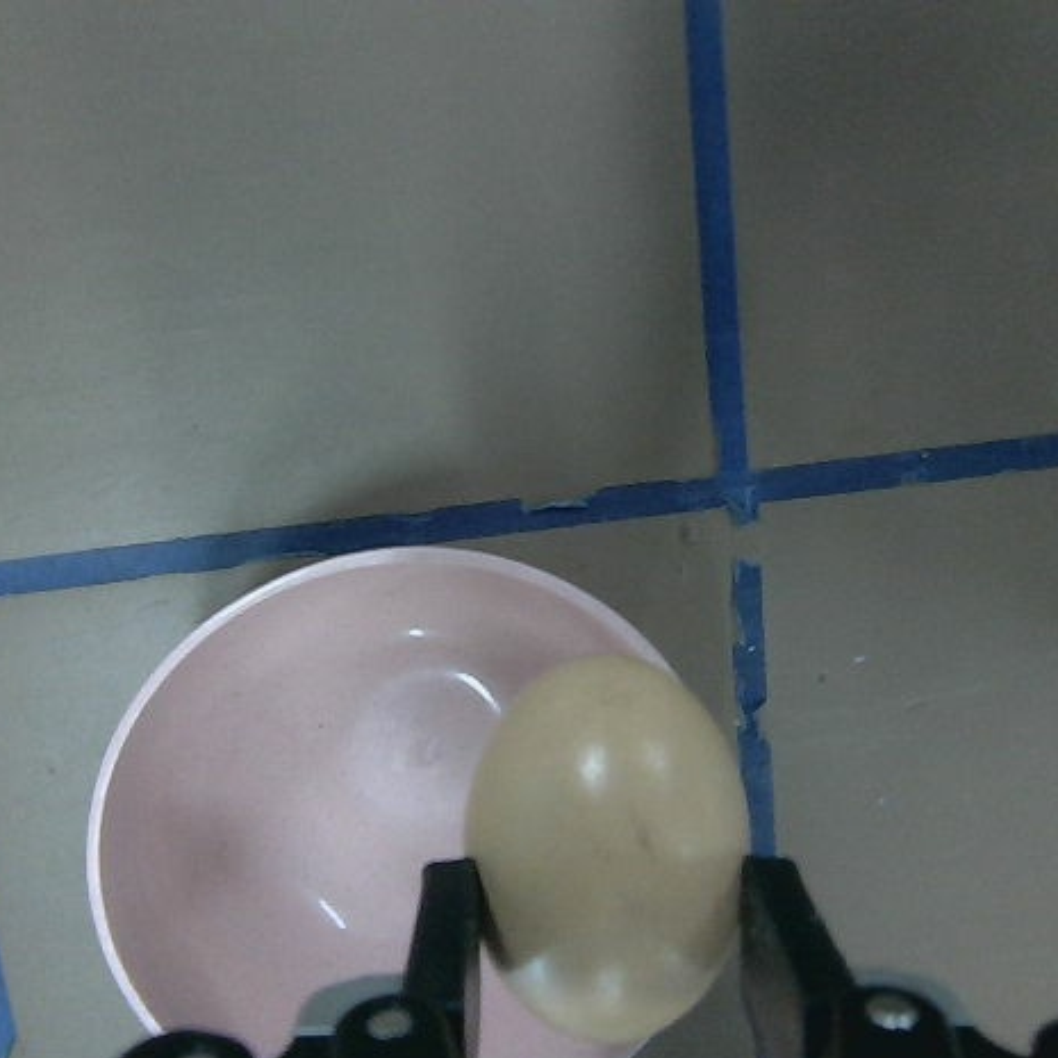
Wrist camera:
Is the egg more than 0.019 m wide, edge to edge?
Answer:
yes
Estimate the real-world distance between the egg at 606,802 and the pink bowl at 287,767.
Answer:
0.192 m
Which has the larger depth value, the egg or the pink bowl?
Answer:
the pink bowl
